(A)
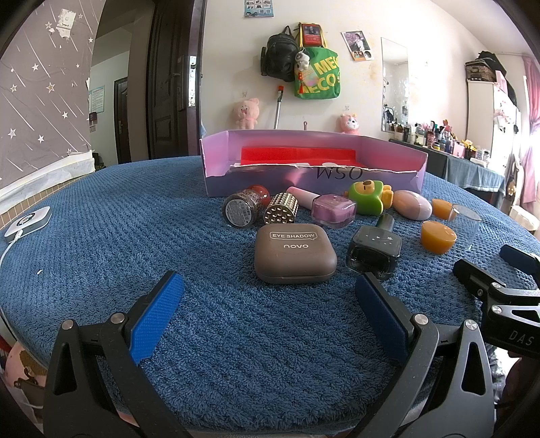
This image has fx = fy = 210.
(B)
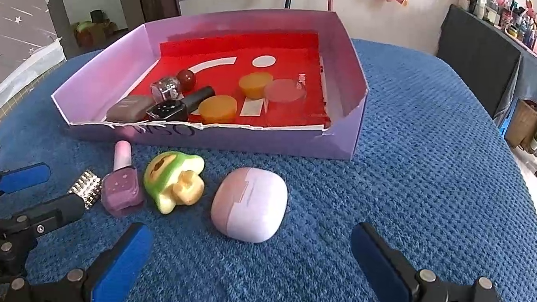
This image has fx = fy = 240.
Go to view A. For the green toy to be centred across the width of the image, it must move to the left.
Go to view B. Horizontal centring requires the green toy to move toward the right.
